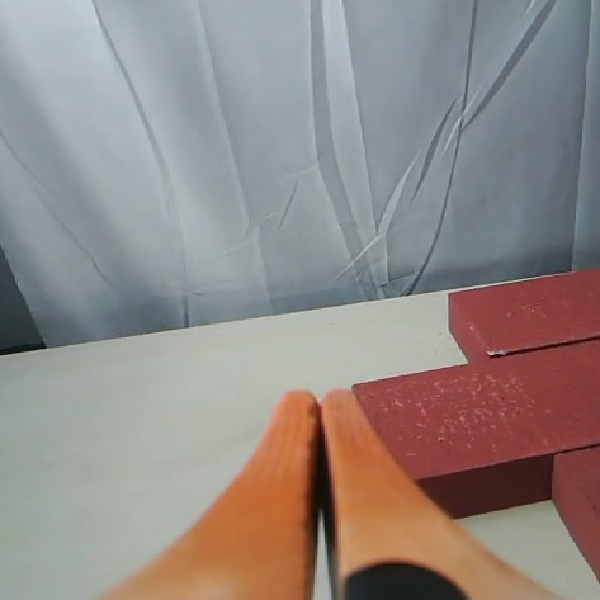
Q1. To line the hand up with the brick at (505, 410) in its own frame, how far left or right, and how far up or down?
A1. right by 156 mm and down by 211 mm

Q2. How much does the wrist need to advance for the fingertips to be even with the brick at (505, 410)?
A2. 339 mm

